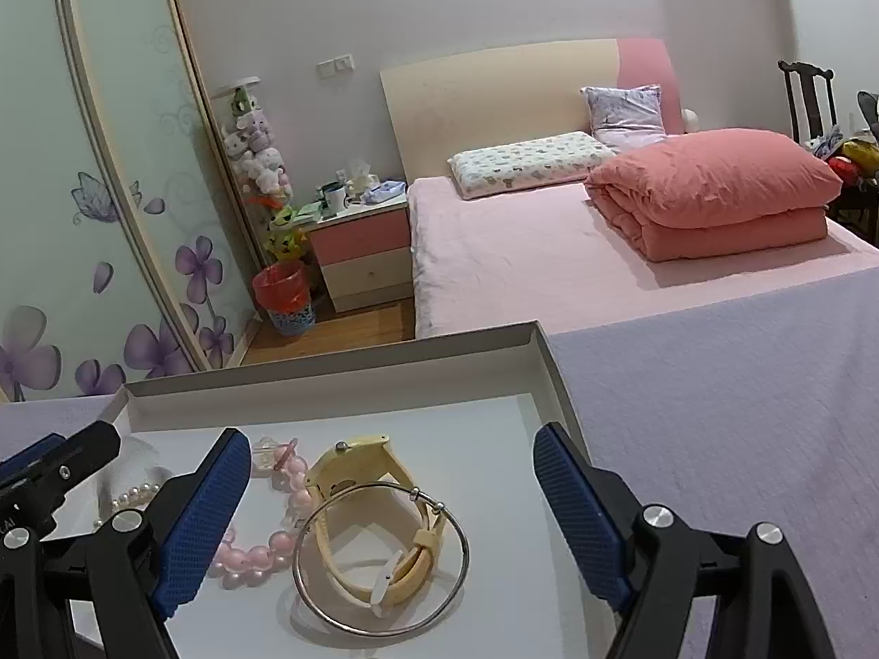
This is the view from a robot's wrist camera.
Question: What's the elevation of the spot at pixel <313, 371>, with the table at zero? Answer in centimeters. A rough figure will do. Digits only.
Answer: 2

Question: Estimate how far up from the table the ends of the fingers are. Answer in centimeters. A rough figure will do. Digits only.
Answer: 8

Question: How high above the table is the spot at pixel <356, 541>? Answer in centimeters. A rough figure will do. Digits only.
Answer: 0

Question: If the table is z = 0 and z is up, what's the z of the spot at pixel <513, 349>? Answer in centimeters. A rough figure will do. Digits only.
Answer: 2

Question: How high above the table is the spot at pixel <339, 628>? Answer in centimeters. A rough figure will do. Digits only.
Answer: 0

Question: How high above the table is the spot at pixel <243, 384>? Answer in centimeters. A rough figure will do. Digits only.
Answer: 2

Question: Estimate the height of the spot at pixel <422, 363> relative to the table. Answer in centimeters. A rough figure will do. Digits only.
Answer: 2

